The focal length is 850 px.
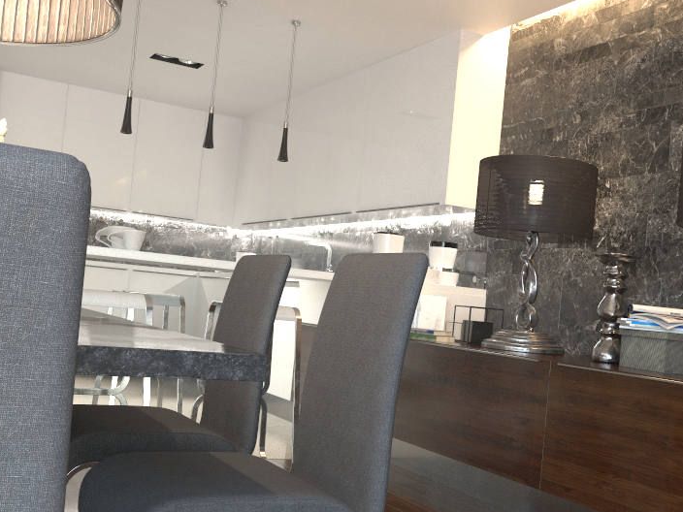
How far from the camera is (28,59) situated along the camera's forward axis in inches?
270

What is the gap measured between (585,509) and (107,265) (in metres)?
5.23

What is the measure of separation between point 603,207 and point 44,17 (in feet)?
10.0

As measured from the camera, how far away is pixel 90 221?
314 inches

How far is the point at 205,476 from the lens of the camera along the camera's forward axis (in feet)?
5.40

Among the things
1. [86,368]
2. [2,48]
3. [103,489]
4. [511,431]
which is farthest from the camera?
[2,48]

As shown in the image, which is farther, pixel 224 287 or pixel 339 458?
pixel 224 287

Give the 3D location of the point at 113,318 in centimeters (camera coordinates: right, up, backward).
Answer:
(-53, -15, -204)

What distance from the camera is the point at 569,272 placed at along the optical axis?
444 centimetres

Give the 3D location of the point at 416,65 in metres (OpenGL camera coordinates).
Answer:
(0.48, 1.20, -5.42)

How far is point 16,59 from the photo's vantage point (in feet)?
22.7

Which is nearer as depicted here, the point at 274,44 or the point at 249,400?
the point at 249,400

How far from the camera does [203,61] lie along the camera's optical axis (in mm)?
6358

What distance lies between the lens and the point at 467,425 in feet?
12.9

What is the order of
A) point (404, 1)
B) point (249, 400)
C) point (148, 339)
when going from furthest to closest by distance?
1. point (404, 1)
2. point (249, 400)
3. point (148, 339)

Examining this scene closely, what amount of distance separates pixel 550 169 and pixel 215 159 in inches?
187

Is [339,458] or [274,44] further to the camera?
[274,44]

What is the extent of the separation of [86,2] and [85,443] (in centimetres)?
101

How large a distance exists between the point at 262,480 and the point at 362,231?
4933 millimetres

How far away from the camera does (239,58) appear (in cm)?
617

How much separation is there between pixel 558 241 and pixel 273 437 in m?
2.04

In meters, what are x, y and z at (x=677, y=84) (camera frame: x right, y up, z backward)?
(1.57, 0.80, -3.93)

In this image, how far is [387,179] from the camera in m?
5.59
